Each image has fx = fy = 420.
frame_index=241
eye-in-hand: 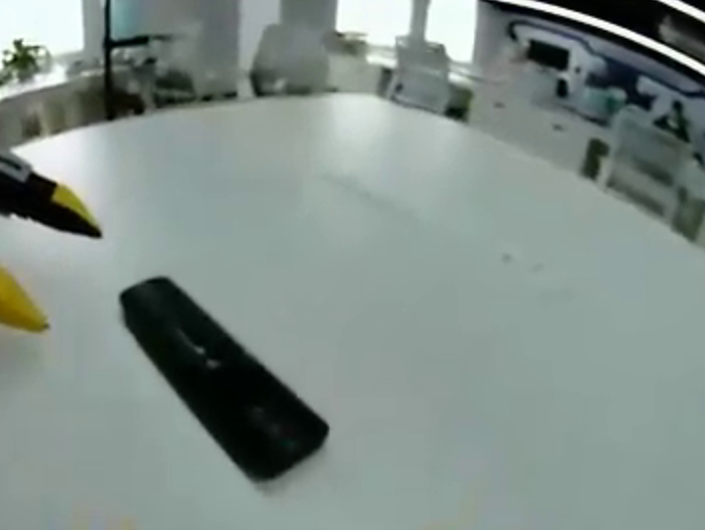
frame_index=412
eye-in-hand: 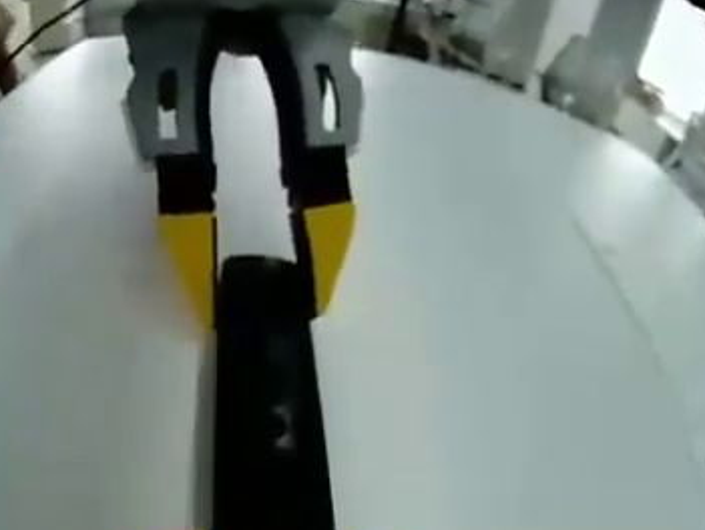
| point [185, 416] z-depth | 0.5 ft |
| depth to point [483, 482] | 0.5 ft |
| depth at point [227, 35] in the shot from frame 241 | 9.8 ft |
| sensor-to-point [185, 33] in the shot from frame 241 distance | 6.4 ft |
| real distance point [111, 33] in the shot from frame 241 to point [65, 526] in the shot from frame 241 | 6.4 ft |
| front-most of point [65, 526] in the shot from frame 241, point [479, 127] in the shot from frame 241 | point [65, 526] in the shot from frame 241 |
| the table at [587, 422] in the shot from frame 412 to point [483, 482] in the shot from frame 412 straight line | 0.3 ft |
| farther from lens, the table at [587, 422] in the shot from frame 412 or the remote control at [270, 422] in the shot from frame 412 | the table |
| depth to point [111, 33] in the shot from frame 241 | 4.7 ft |
